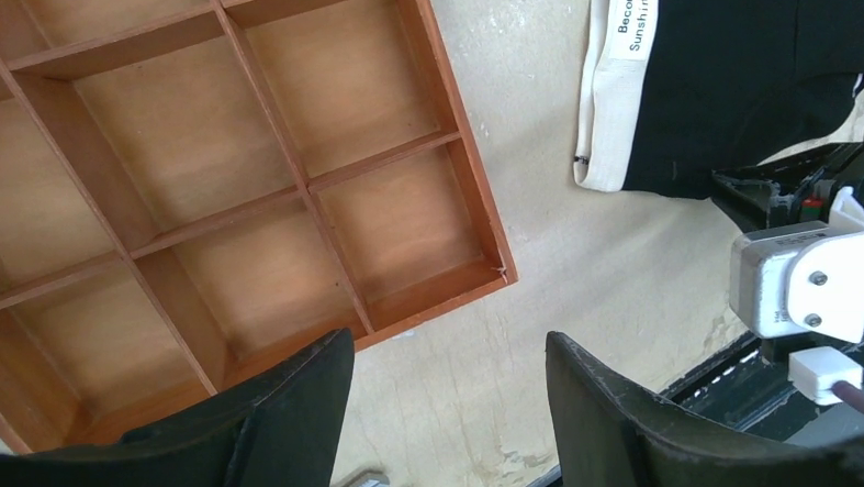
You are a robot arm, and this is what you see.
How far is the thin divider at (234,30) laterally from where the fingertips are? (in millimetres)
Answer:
left by 95 mm
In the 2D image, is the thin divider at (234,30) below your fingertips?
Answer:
no
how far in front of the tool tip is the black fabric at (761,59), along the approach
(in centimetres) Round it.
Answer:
24 cm
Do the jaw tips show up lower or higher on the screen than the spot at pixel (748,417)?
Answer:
higher
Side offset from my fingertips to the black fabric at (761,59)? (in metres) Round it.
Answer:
right by 0.21 m
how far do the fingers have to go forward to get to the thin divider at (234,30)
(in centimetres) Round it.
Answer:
13 cm
